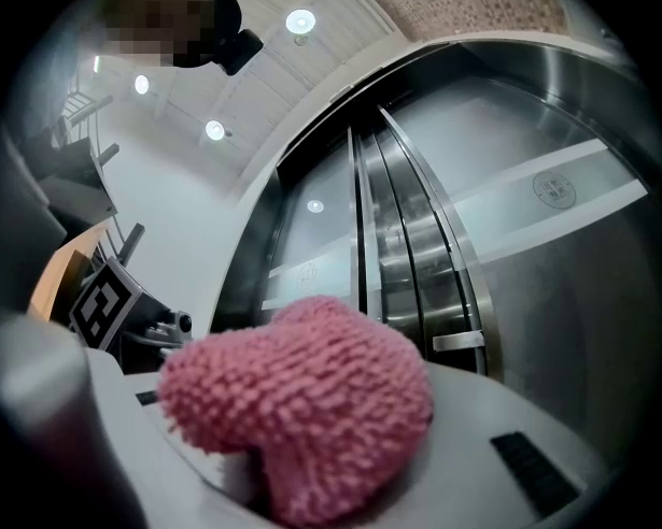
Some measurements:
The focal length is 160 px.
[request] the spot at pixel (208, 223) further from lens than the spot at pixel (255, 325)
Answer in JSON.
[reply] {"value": true}
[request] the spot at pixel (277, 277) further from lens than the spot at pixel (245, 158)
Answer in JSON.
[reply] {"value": false}
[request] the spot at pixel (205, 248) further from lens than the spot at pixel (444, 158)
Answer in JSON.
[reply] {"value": true}
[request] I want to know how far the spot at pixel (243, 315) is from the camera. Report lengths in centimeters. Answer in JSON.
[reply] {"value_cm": 86.5}
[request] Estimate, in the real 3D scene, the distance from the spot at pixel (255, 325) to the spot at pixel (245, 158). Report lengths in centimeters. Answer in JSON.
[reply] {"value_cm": 491.3}
